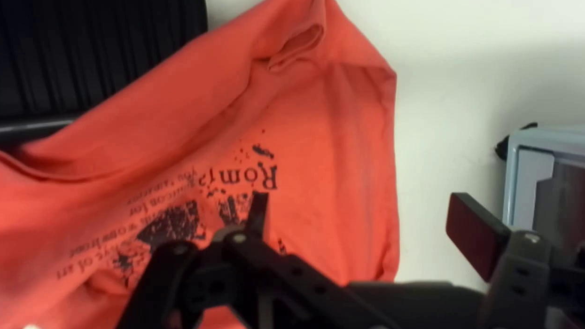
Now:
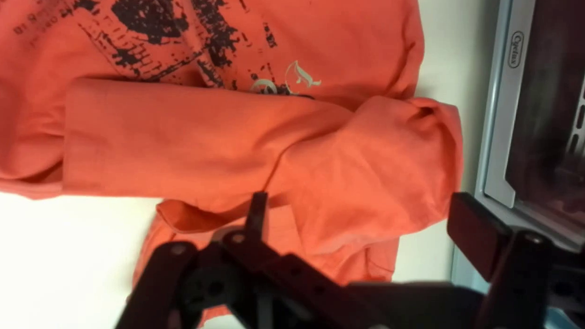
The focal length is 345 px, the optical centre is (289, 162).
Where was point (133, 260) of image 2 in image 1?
out of view
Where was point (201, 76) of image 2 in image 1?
hidden
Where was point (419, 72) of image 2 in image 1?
hidden
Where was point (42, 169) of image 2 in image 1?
out of view
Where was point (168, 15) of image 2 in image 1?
hidden
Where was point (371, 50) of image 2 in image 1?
[384, 273]
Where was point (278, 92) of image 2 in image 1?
hidden
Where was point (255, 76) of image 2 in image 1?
hidden
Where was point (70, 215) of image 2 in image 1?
out of view
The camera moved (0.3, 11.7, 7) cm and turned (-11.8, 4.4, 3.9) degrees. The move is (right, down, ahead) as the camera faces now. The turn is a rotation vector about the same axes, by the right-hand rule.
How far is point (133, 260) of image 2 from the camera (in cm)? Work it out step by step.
Match in image 1: out of view, so can't triangulate
Depth ~ 28.5 cm
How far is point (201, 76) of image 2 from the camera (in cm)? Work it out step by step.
Match in image 1: hidden, so can't triangulate
Depth ~ 23.4 cm
